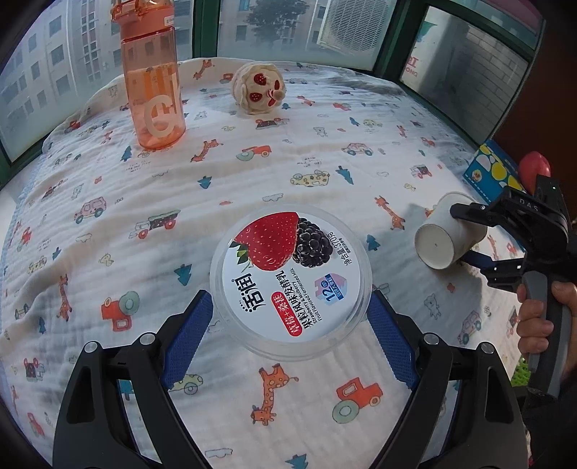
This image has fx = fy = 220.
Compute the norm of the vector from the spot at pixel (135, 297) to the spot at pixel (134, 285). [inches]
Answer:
0.4 in
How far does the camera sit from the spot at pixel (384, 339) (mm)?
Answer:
89 mm
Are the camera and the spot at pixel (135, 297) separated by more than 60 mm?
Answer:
yes
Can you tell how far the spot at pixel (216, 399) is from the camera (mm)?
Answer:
121 mm
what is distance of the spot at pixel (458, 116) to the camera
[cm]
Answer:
82.7 cm
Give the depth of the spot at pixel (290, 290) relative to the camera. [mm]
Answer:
110 mm
